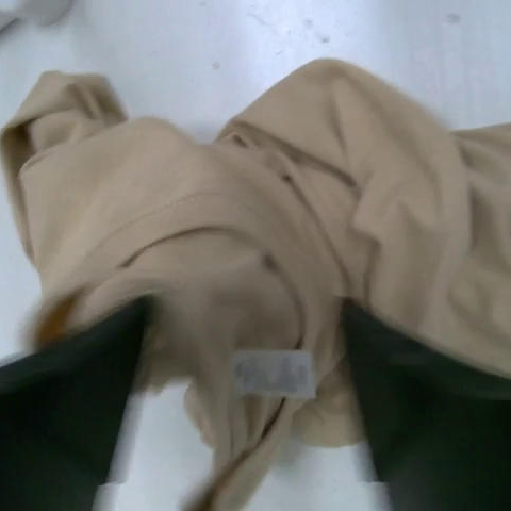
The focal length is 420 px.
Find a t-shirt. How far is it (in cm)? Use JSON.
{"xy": [233, 213], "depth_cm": 17.1}
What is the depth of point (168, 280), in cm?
14.6
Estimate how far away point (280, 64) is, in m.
0.223
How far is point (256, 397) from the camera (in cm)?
18.7
